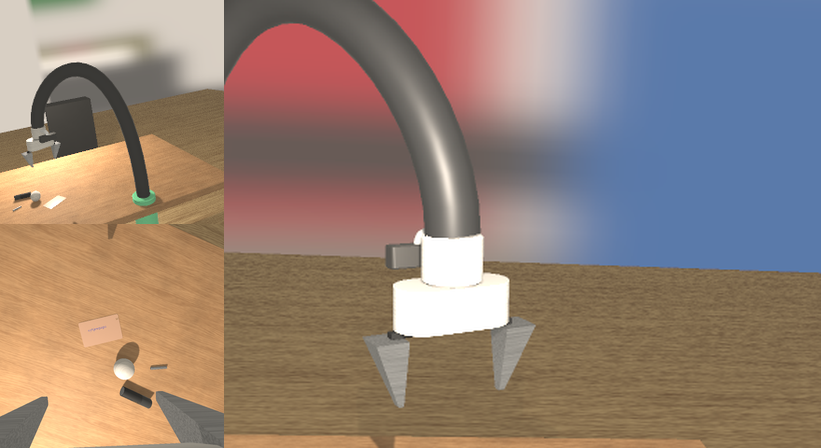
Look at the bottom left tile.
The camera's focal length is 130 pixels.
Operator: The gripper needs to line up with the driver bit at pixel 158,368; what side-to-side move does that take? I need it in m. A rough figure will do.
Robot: 0.13m right.
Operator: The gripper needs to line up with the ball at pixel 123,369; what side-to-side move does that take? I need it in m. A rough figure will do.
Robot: 0.05m right.
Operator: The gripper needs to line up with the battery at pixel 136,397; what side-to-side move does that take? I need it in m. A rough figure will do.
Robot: 0.08m right.
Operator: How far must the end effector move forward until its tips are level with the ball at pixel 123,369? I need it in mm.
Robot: Approximately 124mm.
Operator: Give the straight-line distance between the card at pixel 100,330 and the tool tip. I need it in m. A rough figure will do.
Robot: Approximately 0.17m.
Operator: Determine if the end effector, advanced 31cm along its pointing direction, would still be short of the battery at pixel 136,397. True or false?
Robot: False.
